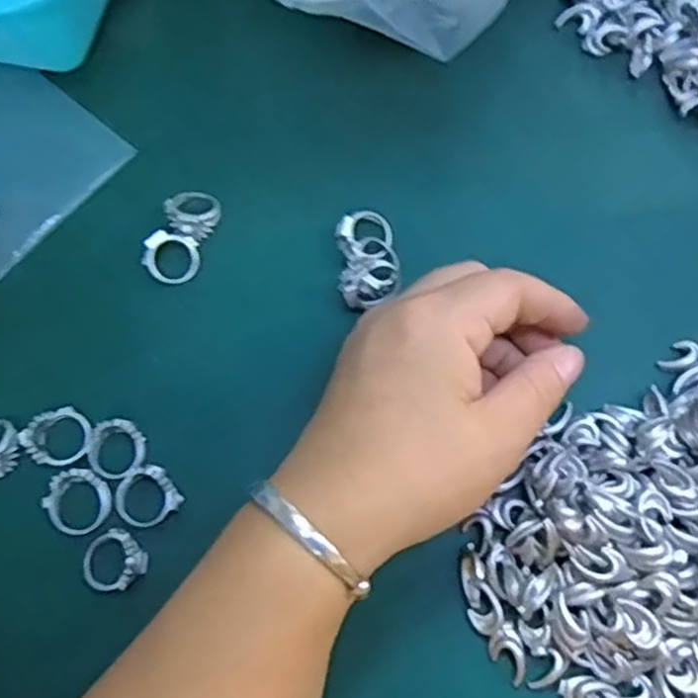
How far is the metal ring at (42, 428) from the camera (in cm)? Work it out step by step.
Endpoints: (18, 435), (92, 435)
Actual span ≈ 2.8 cm
Span in the image = 92 - 18 = 74 px
Focal length ≈ 720 px
Depth = focal length × actual span / span in the image = 720 × 2.8 / 74 = 27.2 cm
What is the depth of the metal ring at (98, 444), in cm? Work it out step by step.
Endpoints: (117, 418), (117, 479)
Actual span ≈ 2.3 cm
Span in the image = 479 - 418 = 61 px
Depth = focal length × actual span / span in the image = 720 × 2.3 / 61 = 27.1 cm
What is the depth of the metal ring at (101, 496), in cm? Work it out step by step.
Endpoints: (41, 502), (112, 501)
Actual span ≈ 2.6 cm
Span in the image = √((112 - 41)² + (502 - 501)²) = 71 px
Depth = focal length × actual span / span in the image = 720 × 2.6 / 71 = 26.4 cm
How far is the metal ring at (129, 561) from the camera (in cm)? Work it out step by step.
Endpoints: (82, 561), (148, 561)
Actual span ≈ 2.4 cm
Span in the image = 148 - 82 = 66 px
Depth = focal length × actual span / span in the image = 720 × 2.4 / 66 = 26.2 cm
